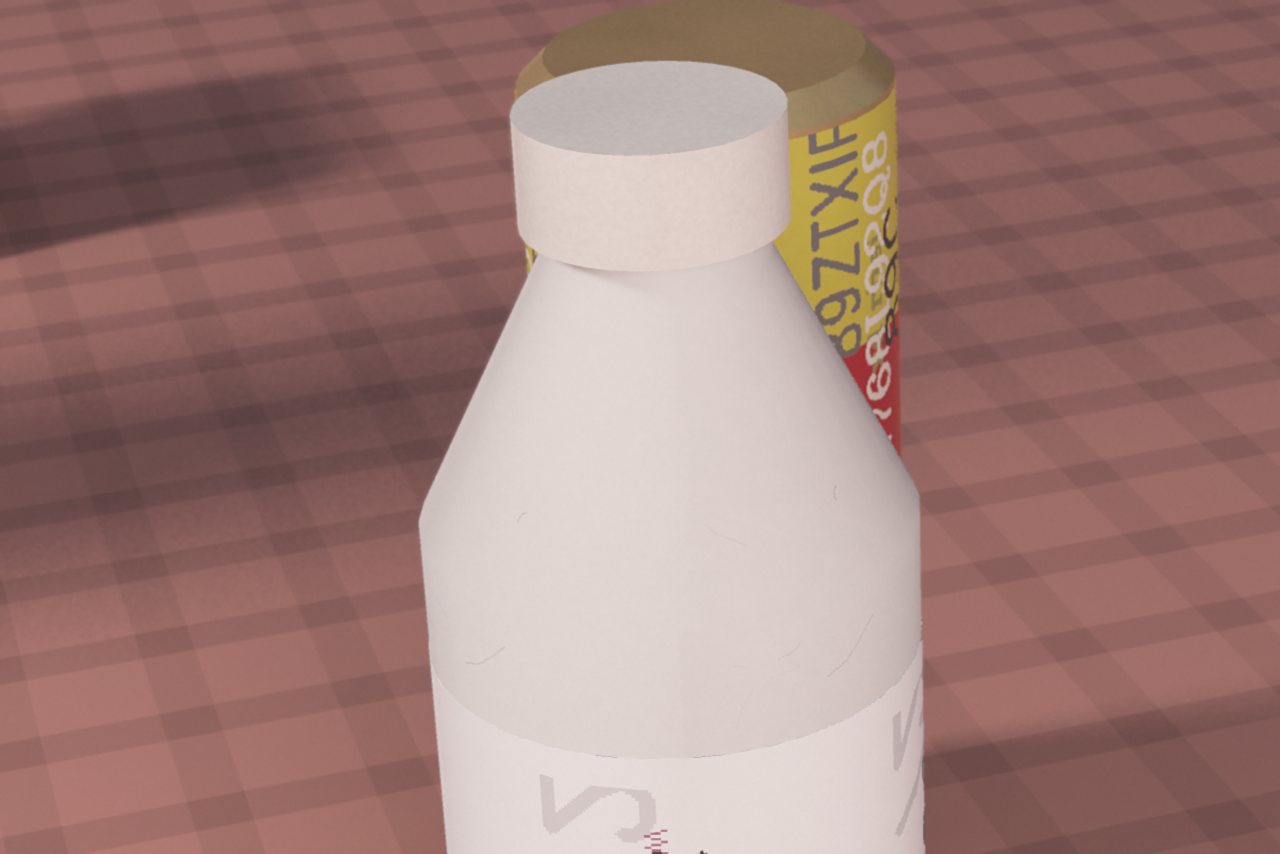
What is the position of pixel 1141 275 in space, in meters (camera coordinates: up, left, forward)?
(0.034, -0.111, 0.699)

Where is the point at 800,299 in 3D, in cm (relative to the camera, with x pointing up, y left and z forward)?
(1.4, -1.8, 34.9)

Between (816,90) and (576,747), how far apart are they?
116mm

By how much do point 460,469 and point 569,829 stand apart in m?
0.042

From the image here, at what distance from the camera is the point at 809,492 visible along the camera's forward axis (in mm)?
341

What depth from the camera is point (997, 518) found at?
597 mm

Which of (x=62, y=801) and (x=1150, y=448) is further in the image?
(x=1150, y=448)

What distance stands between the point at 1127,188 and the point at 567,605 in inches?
17.06

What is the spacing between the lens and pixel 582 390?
338 mm

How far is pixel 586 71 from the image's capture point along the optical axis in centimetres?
35.2

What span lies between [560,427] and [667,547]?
0.058ft

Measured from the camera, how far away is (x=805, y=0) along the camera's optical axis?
0.888m

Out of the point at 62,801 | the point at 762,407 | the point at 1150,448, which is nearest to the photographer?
the point at 762,407

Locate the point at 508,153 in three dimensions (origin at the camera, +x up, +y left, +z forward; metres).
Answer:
(0.068, 0.033, 0.789)

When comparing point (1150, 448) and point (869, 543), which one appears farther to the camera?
point (1150, 448)

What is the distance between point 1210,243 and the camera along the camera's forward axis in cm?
71.4

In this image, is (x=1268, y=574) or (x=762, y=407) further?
(x=1268, y=574)

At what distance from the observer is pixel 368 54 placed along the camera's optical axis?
2.836ft

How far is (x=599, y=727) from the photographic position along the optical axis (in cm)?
34.3

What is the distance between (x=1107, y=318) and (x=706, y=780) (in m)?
0.353

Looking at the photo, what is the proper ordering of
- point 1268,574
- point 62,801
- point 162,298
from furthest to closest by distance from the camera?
point 162,298, point 1268,574, point 62,801

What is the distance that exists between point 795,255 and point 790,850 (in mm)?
103

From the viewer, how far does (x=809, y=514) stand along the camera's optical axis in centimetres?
34.1
